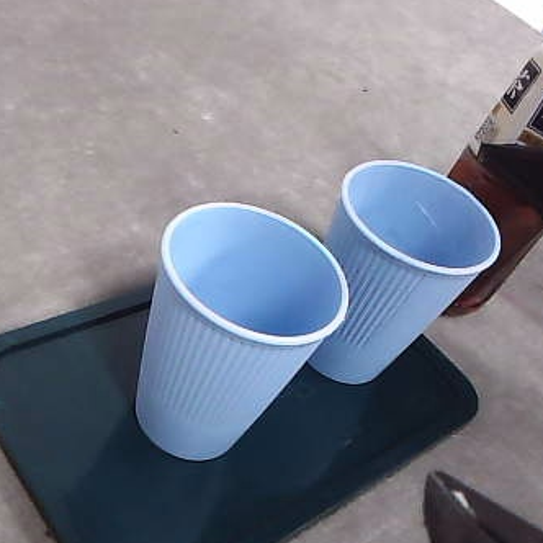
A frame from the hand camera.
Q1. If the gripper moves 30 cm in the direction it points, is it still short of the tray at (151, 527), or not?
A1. Nope.

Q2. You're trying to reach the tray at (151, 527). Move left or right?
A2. left

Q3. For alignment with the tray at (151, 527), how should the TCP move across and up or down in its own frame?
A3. Left: 1.8 cm / down: 13.9 cm.

